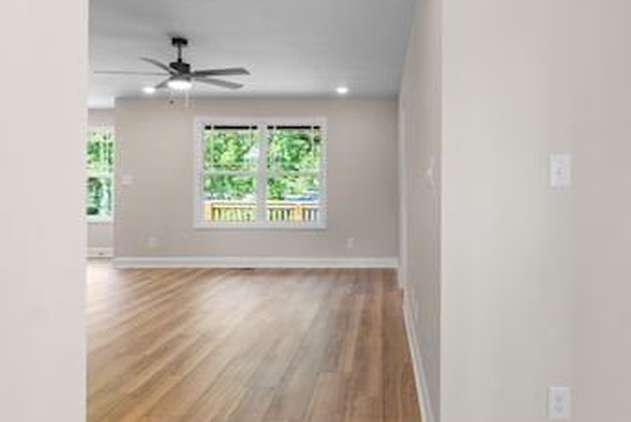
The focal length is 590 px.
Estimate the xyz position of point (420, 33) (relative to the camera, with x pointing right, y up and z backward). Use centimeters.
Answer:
(64, 106, -343)

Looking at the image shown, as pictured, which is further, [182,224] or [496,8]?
[182,224]

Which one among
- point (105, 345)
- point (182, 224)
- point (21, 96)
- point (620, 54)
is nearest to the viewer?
point (21, 96)

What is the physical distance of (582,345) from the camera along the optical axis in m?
2.16

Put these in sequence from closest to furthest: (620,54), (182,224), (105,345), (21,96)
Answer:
1. (21,96)
2. (620,54)
3. (105,345)
4. (182,224)

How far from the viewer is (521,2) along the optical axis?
7.07ft

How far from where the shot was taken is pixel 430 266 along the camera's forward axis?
2.78 metres

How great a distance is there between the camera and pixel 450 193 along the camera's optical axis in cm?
221

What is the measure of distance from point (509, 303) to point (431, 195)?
0.69 m

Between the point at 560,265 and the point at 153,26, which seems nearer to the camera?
the point at 560,265

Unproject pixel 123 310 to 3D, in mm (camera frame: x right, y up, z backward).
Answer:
(-1781, -934, -5783)

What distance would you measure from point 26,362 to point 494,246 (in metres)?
1.58

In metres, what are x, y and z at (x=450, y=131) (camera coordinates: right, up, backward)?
(0.52, 0.31, -2.21)

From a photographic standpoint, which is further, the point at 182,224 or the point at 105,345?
the point at 182,224

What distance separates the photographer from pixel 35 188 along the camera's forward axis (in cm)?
129

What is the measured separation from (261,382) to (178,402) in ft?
1.66

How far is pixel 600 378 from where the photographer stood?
2.16m

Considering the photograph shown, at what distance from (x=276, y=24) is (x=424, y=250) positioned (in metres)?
2.39

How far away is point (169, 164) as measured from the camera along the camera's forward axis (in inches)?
349

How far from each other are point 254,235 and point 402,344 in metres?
4.77

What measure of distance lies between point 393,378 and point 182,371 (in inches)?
51.7

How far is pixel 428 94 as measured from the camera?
115 inches

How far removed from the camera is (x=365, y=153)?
27.9 feet
